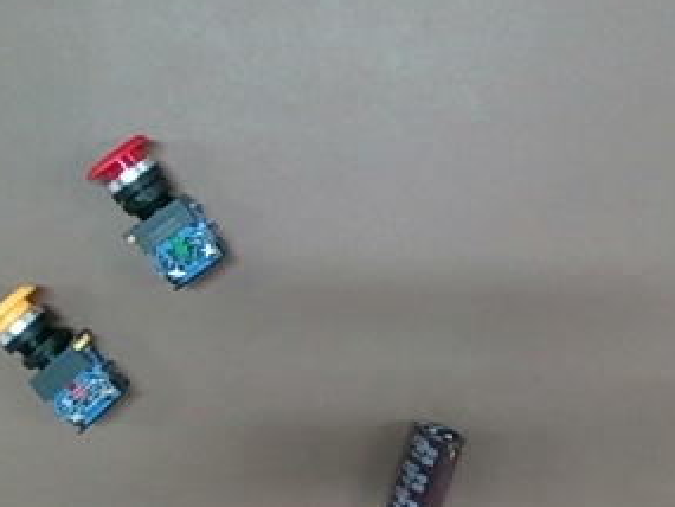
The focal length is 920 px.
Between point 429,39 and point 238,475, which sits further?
point 238,475

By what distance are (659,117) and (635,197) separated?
0.150 feet

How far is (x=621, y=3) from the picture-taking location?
1.632 ft

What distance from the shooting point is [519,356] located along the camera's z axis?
0.522m

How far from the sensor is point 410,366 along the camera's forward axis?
52.4 cm

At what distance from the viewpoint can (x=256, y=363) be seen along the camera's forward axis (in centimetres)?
52.6

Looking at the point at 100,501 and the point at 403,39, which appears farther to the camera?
the point at 100,501

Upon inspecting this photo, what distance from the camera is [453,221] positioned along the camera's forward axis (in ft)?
1.685

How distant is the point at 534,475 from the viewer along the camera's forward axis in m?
0.531

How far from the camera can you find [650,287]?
51.6 cm

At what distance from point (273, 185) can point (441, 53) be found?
11.6 centimetres

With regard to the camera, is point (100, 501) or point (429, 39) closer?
point (429, 39)

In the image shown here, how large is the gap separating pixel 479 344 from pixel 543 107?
13.7 centimetres

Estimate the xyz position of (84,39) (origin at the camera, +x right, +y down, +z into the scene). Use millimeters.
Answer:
(-133, -112, 507)

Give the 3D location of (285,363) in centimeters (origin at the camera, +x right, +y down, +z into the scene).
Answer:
(-2.9, 6.4, 52.6)

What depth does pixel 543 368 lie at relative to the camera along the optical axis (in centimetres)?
52.3

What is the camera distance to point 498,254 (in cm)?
51.5

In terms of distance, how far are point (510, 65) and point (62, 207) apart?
0.842 feet

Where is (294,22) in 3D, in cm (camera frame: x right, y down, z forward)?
(-2.2, -12.2, 50.3)

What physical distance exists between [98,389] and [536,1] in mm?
316
